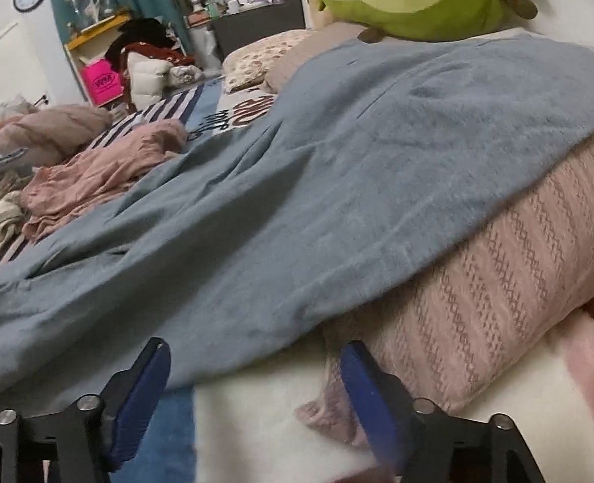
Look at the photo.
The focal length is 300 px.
What distance is the surface at 477,107 from the camera at, in centimeters? 10.2 cm.
Report the depth value at the surface at 213,22. [centimeters] 104.9 cm.
Depth order question: does the surface at 150,446 come after the surface at 103,104 going away from the camera? Answer yes or no. No.
What depth would a depth sensor at the camera report for the surface at 141,99, in centimeters? 157.6 cm.
Out of the surface at 124,350 and the surface at 114,237, which one is the farther away? The surface at 114,237.
Tell me how far it is between the surface at 150,446 and the surface at 213,22. [centimeters] 145.7 cm.
How far from the surface at 141,99 is the surface at 477,107, in centimeters? 199.1 cm.
